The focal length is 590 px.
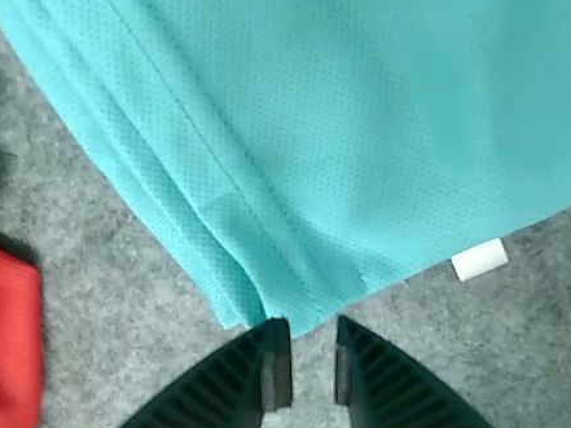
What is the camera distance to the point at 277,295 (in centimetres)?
15.3

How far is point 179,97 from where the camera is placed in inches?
5.29

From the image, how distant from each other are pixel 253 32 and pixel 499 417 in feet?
0.446

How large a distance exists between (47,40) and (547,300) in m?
0.142

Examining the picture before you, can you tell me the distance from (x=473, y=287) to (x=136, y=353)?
0.310 ft

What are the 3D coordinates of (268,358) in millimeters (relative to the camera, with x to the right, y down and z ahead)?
(-3, 29, 116)

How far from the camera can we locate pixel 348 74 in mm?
135

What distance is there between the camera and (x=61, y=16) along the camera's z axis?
12.6 cm

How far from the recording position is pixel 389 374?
4.13 inches

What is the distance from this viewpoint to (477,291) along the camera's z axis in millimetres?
160

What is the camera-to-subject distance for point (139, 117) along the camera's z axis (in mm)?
134

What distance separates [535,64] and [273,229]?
0.239ft

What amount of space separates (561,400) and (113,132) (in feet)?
0.499

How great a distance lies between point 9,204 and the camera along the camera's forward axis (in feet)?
0.469

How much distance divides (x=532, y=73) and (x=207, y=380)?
0.325 ft

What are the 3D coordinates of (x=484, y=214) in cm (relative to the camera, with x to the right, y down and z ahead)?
(5.1, 0.0, 14.9)

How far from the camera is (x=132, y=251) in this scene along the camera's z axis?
0.492 feet

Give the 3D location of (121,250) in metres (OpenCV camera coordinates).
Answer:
(-0.041, 0.009, 0.150)

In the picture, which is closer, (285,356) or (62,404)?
(285,356)
